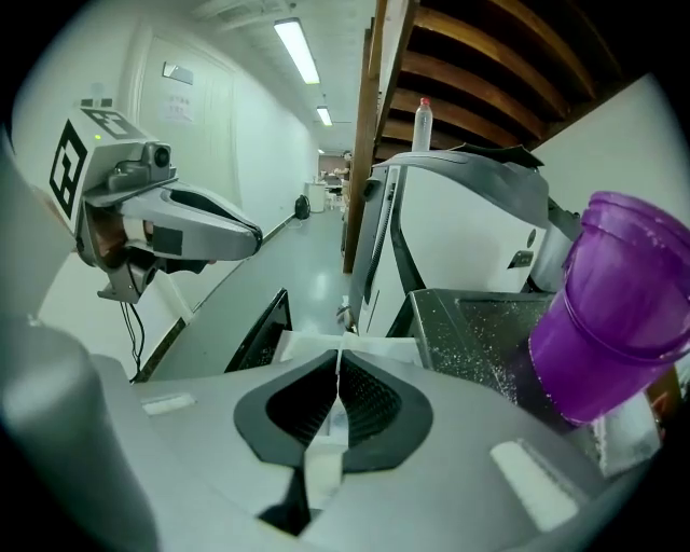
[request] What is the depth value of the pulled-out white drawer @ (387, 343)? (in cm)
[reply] 17
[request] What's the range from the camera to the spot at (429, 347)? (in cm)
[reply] 12
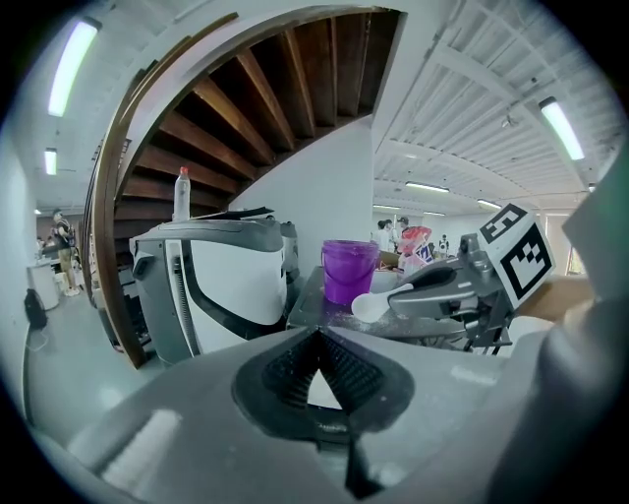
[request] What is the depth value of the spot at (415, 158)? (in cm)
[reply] 219
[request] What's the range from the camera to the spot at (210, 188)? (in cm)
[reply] 125
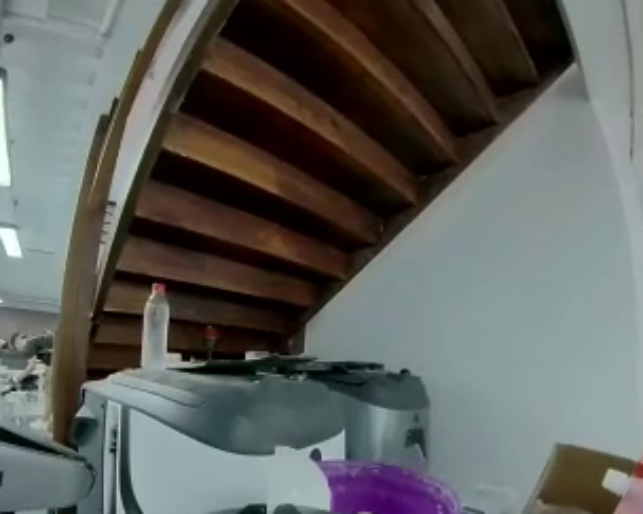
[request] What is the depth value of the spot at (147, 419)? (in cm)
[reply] 47
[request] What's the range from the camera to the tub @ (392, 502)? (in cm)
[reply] 28
